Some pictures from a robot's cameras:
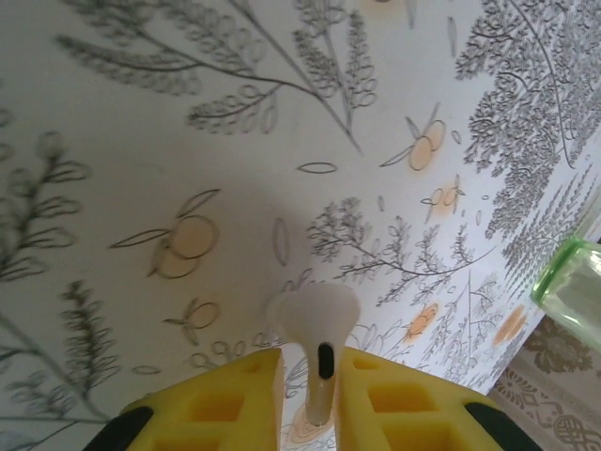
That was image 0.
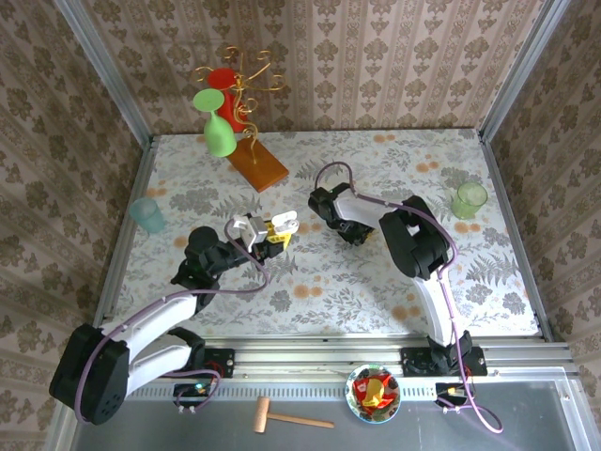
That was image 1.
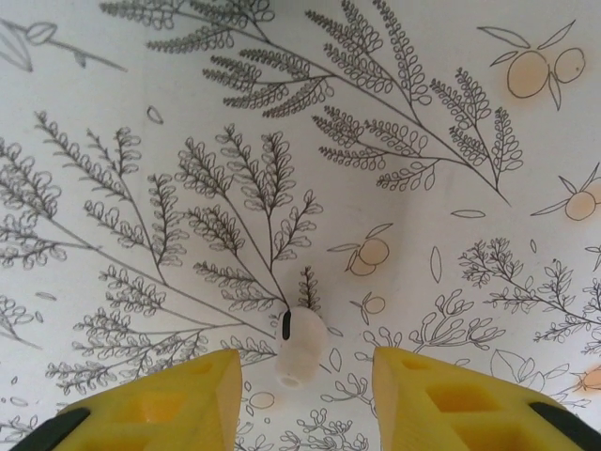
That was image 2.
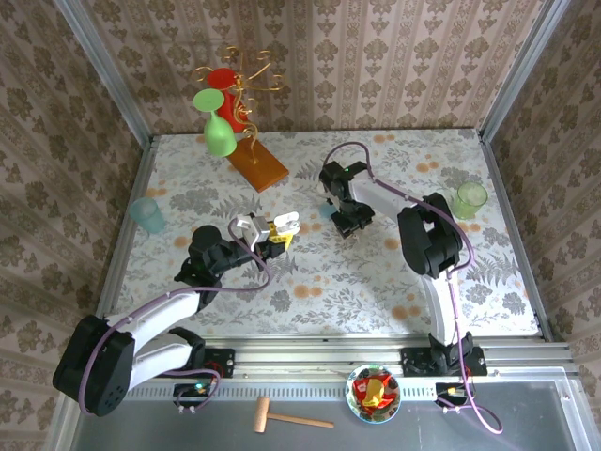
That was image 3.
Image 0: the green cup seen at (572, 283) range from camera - 264 mm
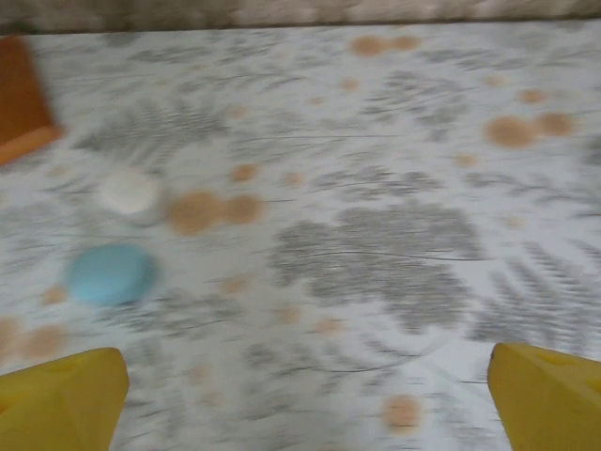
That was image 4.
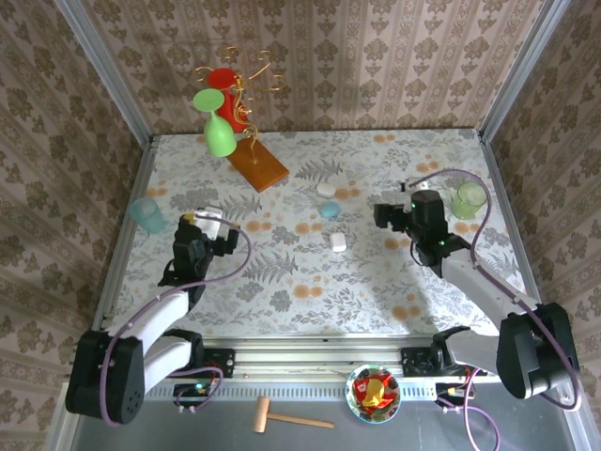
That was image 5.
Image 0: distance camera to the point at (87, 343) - 65 mm
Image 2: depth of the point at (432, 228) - 108 mm
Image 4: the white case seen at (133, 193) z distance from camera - 293 mm
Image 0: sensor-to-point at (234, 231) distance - 73 mm
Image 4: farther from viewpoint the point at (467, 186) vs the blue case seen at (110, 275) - the point at (467, 186)
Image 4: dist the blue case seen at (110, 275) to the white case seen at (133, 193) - 71 mm
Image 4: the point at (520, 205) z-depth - 282 mm
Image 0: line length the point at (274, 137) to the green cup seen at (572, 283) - 287 mm
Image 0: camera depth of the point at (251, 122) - 64 mm
